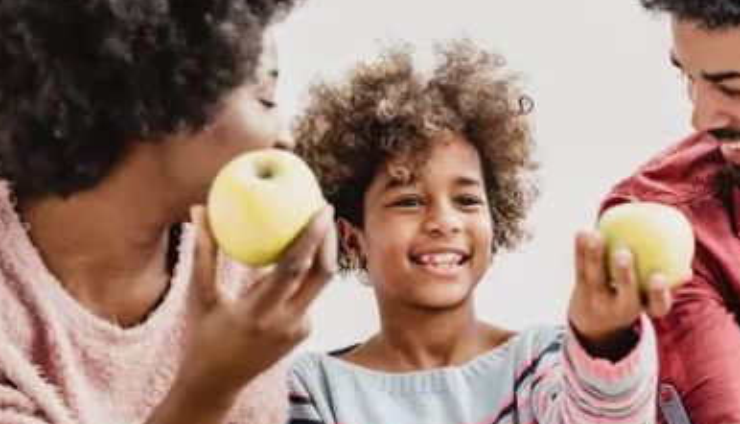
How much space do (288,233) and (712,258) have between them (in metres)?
0.57

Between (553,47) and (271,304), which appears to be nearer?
(271,304)

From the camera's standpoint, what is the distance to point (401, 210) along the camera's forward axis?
144 cm

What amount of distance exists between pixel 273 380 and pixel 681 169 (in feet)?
1.69

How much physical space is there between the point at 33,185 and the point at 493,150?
0.56 meters

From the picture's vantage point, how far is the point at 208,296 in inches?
41.1

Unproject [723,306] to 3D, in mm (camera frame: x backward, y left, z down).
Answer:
(-1395, -367, 97)

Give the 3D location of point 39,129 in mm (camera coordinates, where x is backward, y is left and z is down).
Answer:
(-1122, 269, -67)

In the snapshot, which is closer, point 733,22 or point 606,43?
point 733,22

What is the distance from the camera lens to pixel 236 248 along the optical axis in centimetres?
103

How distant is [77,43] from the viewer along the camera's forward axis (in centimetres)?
110

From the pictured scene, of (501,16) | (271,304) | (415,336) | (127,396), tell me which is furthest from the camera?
(501,16)

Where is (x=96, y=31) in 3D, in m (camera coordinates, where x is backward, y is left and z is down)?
(-1.08, 0.21, -0.14)

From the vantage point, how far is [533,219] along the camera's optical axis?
1980mm

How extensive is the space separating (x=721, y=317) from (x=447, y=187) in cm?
32

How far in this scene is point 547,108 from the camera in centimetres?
201

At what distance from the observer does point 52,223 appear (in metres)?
1.19

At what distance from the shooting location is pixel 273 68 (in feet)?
3.82

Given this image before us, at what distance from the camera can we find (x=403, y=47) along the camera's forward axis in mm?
1646

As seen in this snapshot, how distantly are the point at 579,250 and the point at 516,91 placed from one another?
1.79 feet

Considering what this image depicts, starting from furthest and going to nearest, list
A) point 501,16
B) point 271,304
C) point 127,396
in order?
point 501,16 → point 127,396 → point 271,304

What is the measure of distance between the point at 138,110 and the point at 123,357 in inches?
9.4

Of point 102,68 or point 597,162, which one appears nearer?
point 102,68
